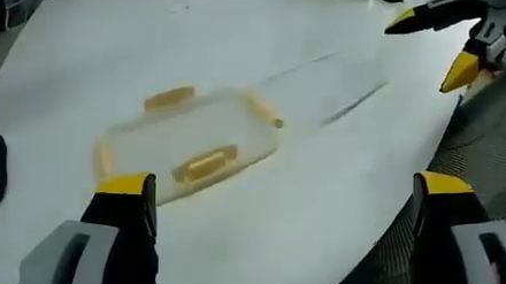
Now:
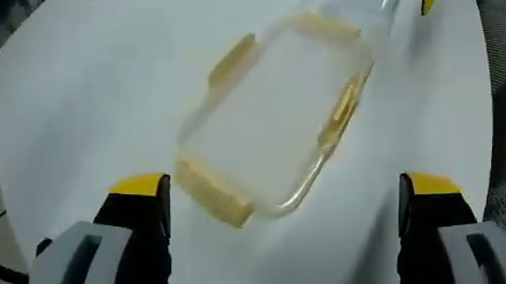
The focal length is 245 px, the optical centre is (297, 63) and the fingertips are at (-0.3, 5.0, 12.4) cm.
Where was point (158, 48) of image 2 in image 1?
[141, 68]
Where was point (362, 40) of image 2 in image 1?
[280, 130]
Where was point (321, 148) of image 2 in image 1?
[178, 184]
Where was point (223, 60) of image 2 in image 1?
[160, 95]
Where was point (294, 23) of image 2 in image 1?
[237, 95]
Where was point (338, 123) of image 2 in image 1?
[195, 174]
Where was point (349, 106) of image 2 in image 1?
[213, 167]
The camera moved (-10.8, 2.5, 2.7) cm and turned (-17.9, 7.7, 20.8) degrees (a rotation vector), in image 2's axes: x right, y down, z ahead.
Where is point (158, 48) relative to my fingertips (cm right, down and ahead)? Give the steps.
Same point in image 1: (141, 68)
Lens distortion: too large to triangulate
Estimated depth ~ 25.9 cm
Right of the camera ~ -16.7 cm
Down from the camera ~ -1.7 cm
From the fingertips = (right, down, depth) - fingertips = (-16.7, -1.7, 25.9) - (-0.3, 5.0, 12.4) = (-16.4, -6.7, 13.5) cm
Is that point where the fingertips would close? no
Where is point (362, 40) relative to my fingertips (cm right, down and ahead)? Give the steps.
Same point in image 1: (280, 130)
Lens distortion: small
Without the rotation = (280, 130) rotated by (17.9, -7.7, -20.8) degrees = (259, 61)
Parallax in x = 259 - 362 = -103 px
Pixels from centre = 259 - 297 = -38 px
Depth = (focal length * move right - pixels from centre * move ahead) / parallax = (245 * (-10.8) - (-38) * 2.7) / (-103) = (-2646 - (-102.6)) / (-103) = -2543.4 / (-103) = 24.7 cm
Right of the camera = (x - centre x) * depth / focal length = (362 - 297) * 24.7 / 245 = 6.6 cm
Down from the camera = (y - centre y) * depth / focal length = (40 - 63) * 24.7 / 245 = -2.3 cm
From the fingertips = (right, down, depth) - fingertips = (6.6, -2.3, 24.7) - (-0.3, 5.0, 12.4) = (6.9, -7.3, 12.3) cm
Is that point where the fingertips would close? no
